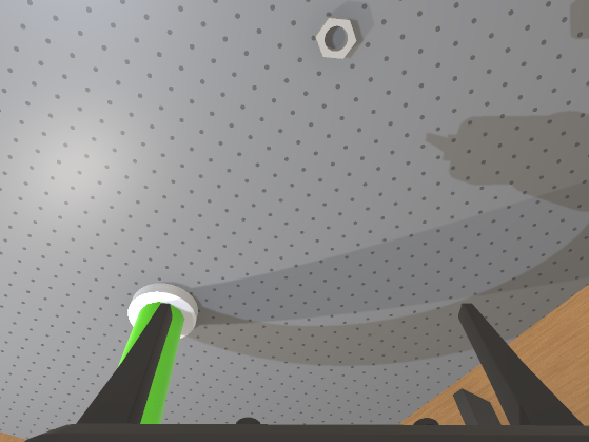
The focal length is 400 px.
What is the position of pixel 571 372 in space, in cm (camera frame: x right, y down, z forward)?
(140.7, 77.2, 212.0)

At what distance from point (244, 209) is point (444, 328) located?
34.0 cm

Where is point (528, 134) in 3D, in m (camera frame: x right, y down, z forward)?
(0.246, -0.091, 0.439)

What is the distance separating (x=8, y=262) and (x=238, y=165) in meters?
0.325

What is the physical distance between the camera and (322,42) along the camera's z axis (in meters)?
0.366

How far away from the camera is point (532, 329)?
194.3 cm

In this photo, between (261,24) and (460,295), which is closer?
(261,24)

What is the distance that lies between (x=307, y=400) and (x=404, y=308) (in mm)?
239

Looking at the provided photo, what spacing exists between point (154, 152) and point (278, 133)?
136mm

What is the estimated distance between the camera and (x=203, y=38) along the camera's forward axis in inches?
14.74

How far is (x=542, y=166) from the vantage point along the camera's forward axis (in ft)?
1.508

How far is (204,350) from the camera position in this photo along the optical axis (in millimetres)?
594

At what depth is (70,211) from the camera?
0.463 m

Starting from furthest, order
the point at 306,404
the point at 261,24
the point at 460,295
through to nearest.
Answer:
the point at 306,404, the point at 460,295, the point at 261,24

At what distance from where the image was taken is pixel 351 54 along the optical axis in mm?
388

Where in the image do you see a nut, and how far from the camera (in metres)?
(346, 43), 0.369 metres

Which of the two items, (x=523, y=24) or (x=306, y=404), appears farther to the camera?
(x=306, y=404)

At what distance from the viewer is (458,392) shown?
2153 millimetres
